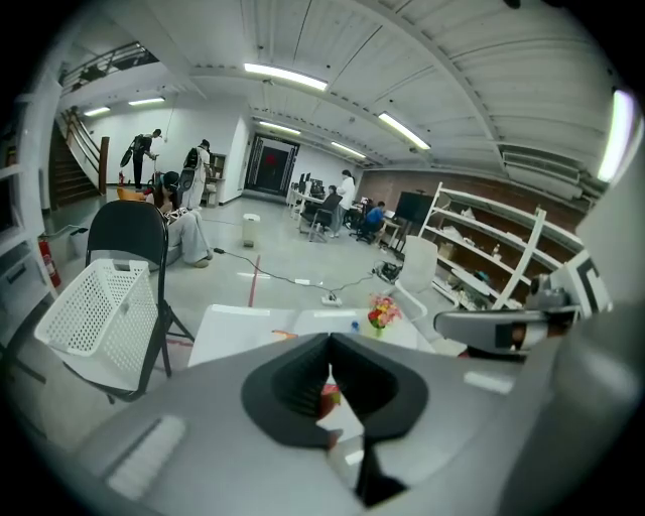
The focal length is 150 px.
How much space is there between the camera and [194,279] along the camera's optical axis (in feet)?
3.50

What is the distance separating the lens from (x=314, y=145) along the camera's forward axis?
4.46 metres

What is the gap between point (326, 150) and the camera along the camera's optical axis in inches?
180.60

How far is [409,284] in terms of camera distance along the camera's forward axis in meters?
0.99

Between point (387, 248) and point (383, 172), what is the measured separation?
9.999 feet

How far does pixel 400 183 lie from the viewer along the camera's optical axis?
4269mm

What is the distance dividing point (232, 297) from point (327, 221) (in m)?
2.12

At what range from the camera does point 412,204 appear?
133.34 inches

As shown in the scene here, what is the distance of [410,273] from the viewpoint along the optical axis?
968 mm

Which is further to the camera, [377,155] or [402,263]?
[377,155]

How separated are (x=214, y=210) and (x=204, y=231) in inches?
86.55

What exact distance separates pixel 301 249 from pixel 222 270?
4.085 feet

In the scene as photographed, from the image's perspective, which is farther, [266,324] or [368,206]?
[368,206]

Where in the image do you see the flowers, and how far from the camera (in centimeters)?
[382, 313], 51.9 centimeters

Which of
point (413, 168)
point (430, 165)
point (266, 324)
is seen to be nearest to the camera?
point (266, 324)

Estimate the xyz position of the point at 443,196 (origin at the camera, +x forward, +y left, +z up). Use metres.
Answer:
(2.894, -2.732, 1.435)

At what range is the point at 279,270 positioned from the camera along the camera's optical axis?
1641mm

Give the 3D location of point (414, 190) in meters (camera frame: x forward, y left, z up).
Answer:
(3.781, -2.498, 1.893)
